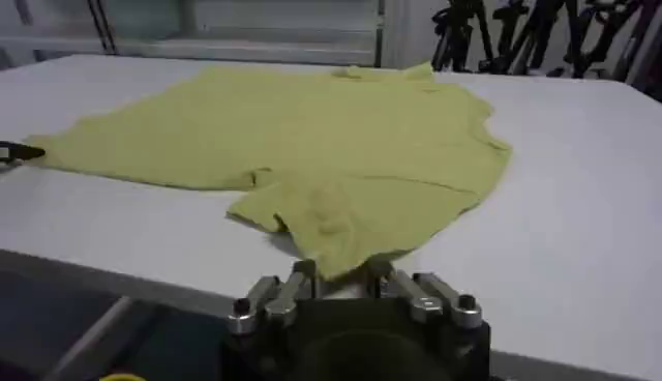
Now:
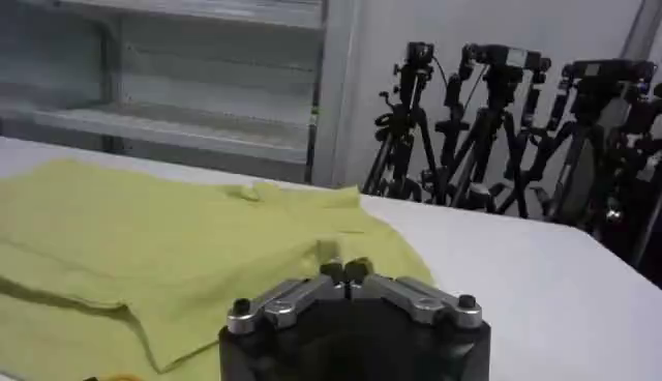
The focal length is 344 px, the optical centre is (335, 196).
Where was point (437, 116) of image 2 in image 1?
[495, 4]
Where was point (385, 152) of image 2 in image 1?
[443, 47]
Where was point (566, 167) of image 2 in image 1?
[631, 40]
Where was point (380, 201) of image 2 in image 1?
[449, 74]
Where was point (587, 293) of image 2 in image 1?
[608, 114]
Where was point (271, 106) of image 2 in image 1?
[332, 15]
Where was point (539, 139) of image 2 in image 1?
[606, 15]
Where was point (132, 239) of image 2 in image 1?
[293, 102]
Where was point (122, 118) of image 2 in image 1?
[208, 42]
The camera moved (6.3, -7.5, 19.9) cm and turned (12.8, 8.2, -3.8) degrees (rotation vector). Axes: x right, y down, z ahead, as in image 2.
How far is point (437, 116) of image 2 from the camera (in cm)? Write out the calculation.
Match in image 1: (495, 4)
Lens distortion: small
Corrected for the turn = (495, 4) rotated by (-12.8, -8.2, 3.8) degrees = (436, 110)
Parallax in y = 110 - 116 = -6 px, too small to triangulate
Depth by eye ≈ 140.3 cm
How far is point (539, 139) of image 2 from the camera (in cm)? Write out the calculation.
Match in image 1: (606, 15)
Lens distortion: small
Corrected for the turn = (606, 15) rotated by (-12.8, -8.2, 3.8) degrees = (525, 129)
Parallax in x = 525 - 539 = -14 px
Pixels from centre = 525 - 335 = 190 px
Depth = (focal length × move right - pixels from centre × move ahead) / parallax = (344 × 6.3 - 190 × 19.9) / (-14) = (2167.2 - 3781) / (-14) = -1613.8 / (-14) = 115.3 cm
